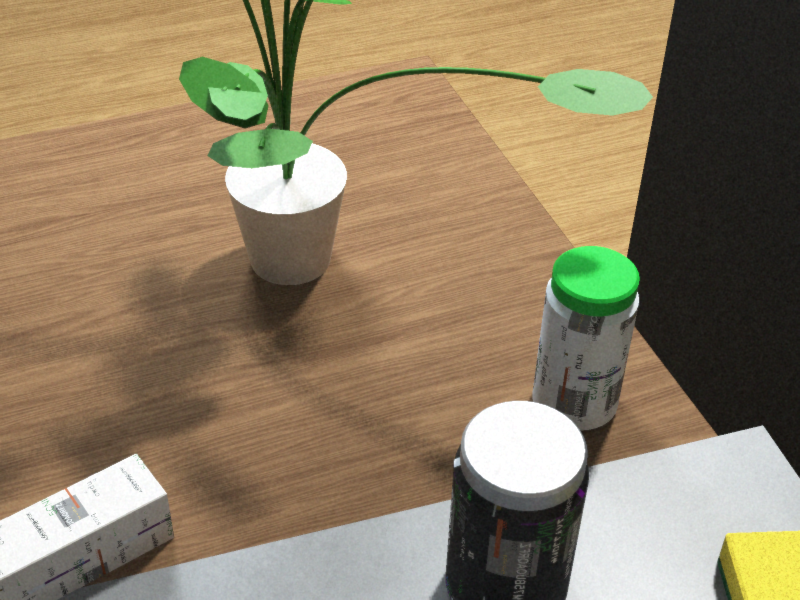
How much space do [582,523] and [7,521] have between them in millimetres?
356

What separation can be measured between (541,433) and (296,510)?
0.20 m

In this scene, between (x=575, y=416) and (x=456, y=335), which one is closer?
(x=575, y=416)

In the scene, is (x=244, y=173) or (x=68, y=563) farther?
(x=244, y=173)

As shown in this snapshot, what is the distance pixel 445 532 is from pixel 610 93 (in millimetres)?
296

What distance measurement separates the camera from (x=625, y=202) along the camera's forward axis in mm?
2115

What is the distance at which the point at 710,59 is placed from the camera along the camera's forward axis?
1.27 m

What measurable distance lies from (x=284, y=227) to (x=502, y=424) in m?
0.29

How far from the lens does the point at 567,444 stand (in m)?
0.68

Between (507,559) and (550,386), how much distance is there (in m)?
0.18

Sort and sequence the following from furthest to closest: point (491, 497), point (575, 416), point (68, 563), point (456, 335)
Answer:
1. point (456, 335)
2. point (575, 416)
3. point (68, 563)
4. point (491, 497)

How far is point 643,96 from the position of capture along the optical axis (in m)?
0.78

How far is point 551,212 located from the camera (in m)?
2.09

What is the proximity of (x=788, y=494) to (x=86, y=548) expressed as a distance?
0.45 meters

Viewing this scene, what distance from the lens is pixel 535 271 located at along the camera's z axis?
98.9 cm

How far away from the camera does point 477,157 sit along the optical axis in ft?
3.61

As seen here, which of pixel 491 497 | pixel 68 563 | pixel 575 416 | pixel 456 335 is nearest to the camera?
pixel 491 497

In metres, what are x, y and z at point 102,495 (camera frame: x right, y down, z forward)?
(-0.181, 0.119, 0.762)

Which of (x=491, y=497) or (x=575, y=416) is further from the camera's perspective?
(x=575, y=416)

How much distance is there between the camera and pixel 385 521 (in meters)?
0.81

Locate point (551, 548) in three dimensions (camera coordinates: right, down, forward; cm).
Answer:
(8.3, 13.7, 69.0)

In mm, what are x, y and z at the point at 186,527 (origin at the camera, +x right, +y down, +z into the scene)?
(-136, 145, 801)

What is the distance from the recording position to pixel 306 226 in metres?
0.92
